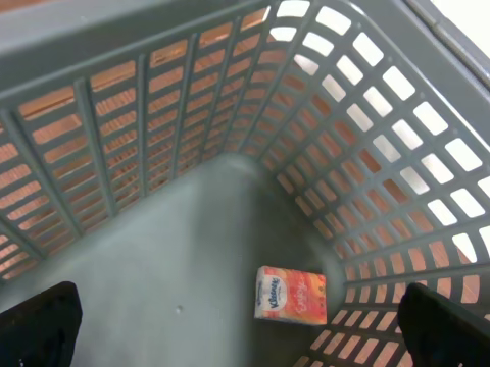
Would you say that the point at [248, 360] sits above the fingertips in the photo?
no
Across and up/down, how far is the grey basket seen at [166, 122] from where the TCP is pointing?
0.056 m left, 0.001 m up
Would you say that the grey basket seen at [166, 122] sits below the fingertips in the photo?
no
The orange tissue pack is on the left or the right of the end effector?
right
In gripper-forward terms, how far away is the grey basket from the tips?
0.183 m
